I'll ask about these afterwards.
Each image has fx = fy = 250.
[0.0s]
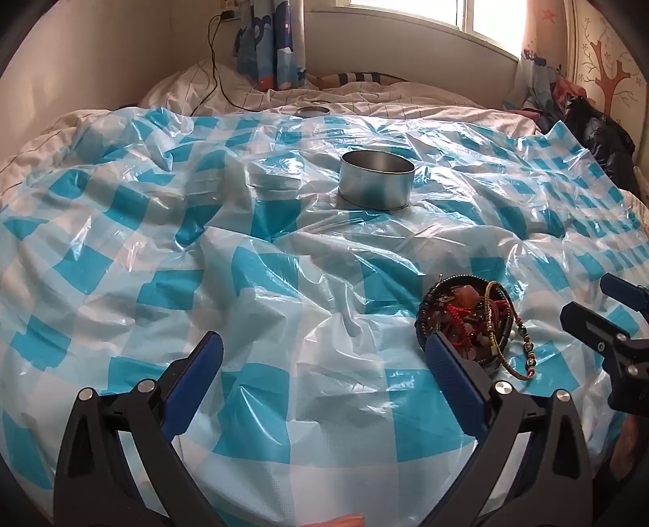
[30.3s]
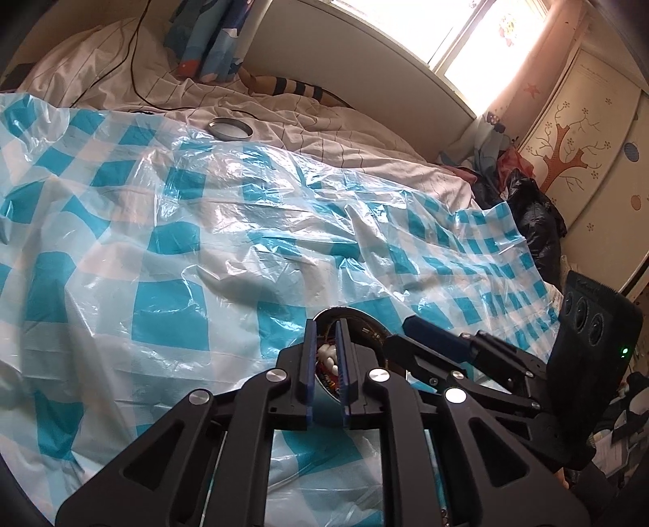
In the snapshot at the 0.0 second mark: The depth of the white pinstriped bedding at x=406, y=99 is 30 inches.
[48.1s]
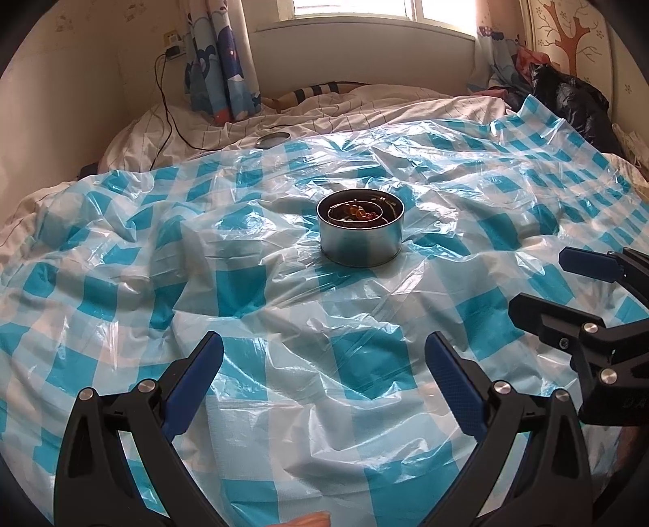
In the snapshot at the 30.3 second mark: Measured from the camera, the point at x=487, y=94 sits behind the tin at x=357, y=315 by 26 inches.
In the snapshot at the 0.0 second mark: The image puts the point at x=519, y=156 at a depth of 21 inches.
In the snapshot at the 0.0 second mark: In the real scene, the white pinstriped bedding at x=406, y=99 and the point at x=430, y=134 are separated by 17 inches, point to point.
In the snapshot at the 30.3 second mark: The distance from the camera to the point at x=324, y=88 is 31 inches.
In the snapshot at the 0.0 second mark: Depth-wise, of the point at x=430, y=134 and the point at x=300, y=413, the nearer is the point at x=300, y=413.
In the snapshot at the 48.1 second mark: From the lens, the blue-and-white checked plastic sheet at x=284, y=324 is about 8 inches away.
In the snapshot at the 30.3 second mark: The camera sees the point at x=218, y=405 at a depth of 3 inches.
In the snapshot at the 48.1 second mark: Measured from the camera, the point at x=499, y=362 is 6 inches away.
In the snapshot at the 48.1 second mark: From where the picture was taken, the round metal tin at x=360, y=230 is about 9 inches away.
